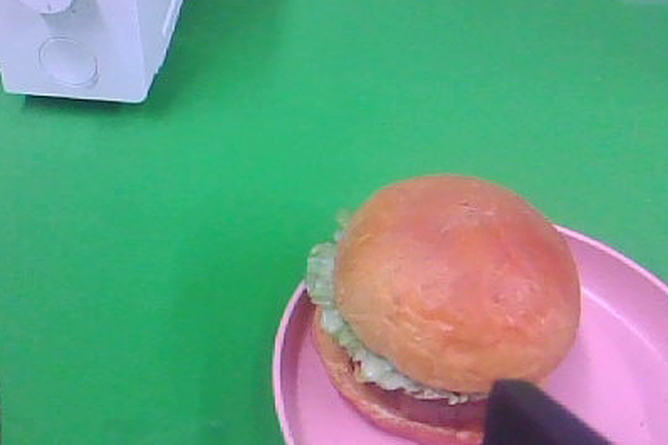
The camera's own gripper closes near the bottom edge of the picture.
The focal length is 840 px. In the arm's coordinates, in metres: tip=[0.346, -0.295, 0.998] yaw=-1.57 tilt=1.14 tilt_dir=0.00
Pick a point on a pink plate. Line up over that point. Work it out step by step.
Pink plate: pixel (660, 429)
Spot straight below the gripper: below the picture
Offset right in the picture ≈ 0.183 m
Offset up in the picture ≈ 0.126 m
Picture right, in the arm's axes = (cos(yaw), sin(yaw)) = (cos(-1.57), sin(-1.57)) = (0.001, -1.000)
Picture up, in the arm's axes = (-sin(yaw), cos(yaw)) = (1.000, 0.001)
Move = offset right * picture right + offset up * picture up = 0.183 * (0.001, -1.000) + 0.126 * (1.000, 0.001) = (0.126, -0.183) m
Target = tip + move = (0.346, -0.295) + (0.126, -0.183) = (0.472, -0.478) m
Distance to move = sqrt(0.126^2 + (-0.183)^2) = 0.222 m
Lined up to begin with (within 0.02 m)? 0.222 >= 0.02, so no
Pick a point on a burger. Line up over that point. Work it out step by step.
Burger: pixel (450, 284)
Spot straight below the gripper: below the picture
Offset right in the picture ≈ 0.078 m
Offset up in the picture ≈ 0.137 m
Picture right, in the arm's axes = (cos(yaw), sin(yaw)) = (cos(-1.57), sin(-1.57)) = (0.001, -1.000)
Picture up, in the arm's axes = (-sin(yaw), cos(yaw)) = (1.000, 0.001)
Move = offset right * picture right + offset up * picture up = 0.078 * (0.001, -1.000) + 0.137 * (1.000, 0.001) = (0.137, -0.078) m
Target = tip + move = (0.346, -0.295) + (0.137, -0.078) = (0.483, -0.373) m
Distance to move = sqrt(0.137^2 + (-0.078)^2) = 0.158 m
Lined up to begin with (within 0.02 m)? 0.158 >= 0.02, so no
